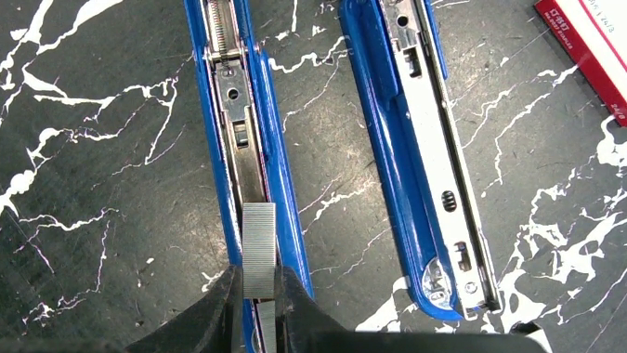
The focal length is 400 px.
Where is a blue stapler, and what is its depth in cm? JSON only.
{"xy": [390, 32], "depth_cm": 14.9}
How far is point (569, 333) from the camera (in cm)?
19.7
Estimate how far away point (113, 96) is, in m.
0.18
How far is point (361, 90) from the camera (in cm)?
17.5
